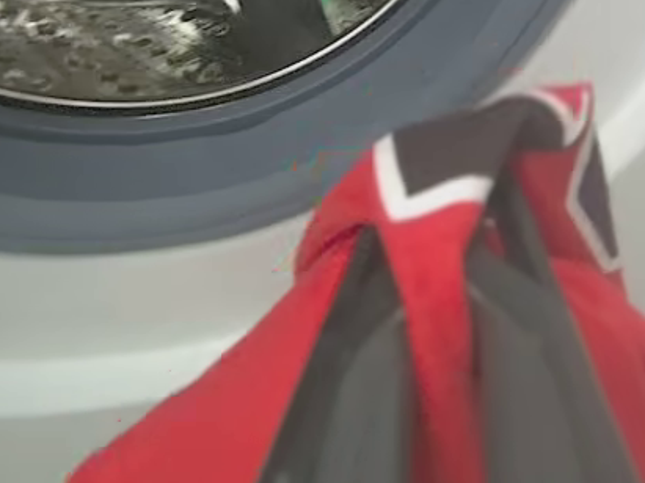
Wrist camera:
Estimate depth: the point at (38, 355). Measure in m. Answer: Roughly 0.394 metres from the viewpoint.
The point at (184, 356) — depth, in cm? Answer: It's about 40.6 centimetres away.
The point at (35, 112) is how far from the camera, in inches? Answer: Around 14.6 inches.
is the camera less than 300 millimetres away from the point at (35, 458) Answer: No
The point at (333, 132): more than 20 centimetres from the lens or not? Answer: Yes
